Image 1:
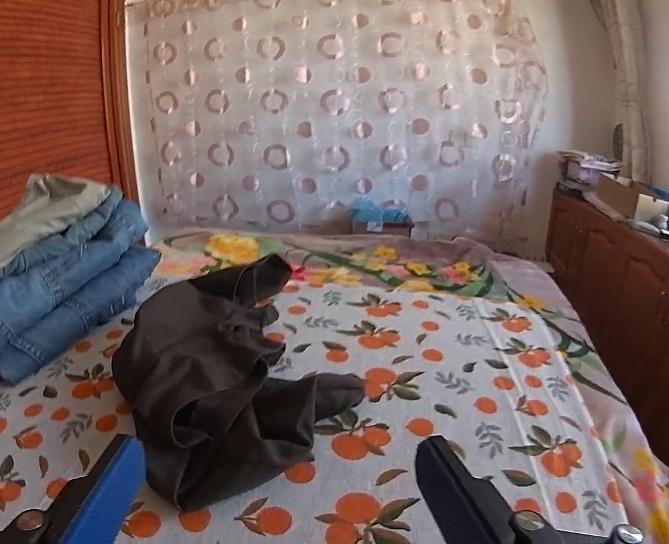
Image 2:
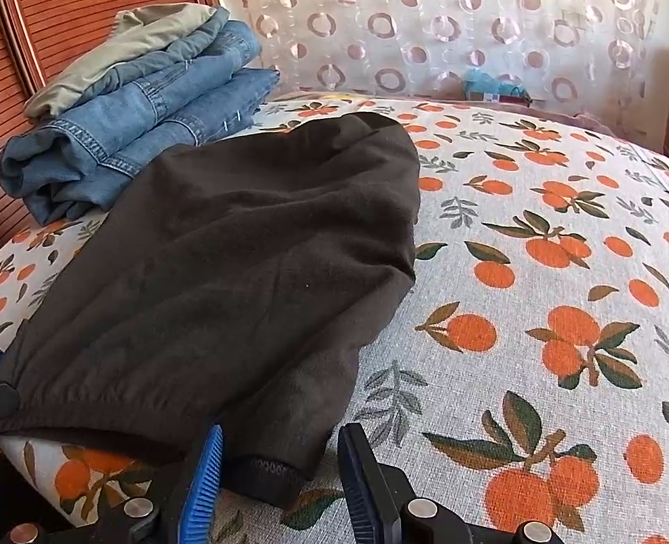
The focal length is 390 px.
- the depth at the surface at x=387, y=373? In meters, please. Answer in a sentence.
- The distance between the camera and the surface at x=387, y=373 comes out to 0.15 m.
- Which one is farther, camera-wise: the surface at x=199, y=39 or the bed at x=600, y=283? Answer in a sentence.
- Between the surface at x=199, y=39 and the bed at x=600, y=283, the greater distance from the camera belongs to the surface at x=199, y=39.
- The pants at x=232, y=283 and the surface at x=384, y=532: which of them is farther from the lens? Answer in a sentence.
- In terms of distance to the camera, between the pants at x=232, y=283 and the surface at x=384, y=532 the larger belongs to the pants at x=232, y=283.
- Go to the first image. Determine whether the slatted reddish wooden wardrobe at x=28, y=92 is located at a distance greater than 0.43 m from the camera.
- Yes
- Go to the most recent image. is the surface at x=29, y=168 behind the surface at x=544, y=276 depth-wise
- Yes
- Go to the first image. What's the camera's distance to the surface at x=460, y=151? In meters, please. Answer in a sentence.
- Seen from the camera, the surface at x=460, y=151 lies at a depth of 2.05 m.
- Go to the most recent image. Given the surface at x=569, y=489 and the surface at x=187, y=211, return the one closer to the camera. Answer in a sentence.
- Comparing the surface at x=569, y=489 with the surface at x=187, y=211, the nearer to the camera is the surface at x=569, y=489.
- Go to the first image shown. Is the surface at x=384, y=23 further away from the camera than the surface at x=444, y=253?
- Yes
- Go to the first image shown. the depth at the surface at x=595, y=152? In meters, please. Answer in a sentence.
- In camera coordinates, the surface at x=595, y=152 has a depth of 1.99 m.
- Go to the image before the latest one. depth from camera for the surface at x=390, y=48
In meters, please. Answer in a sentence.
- The distance between the camera and the surface at x=390, y=48 comes out to 1.85 m.
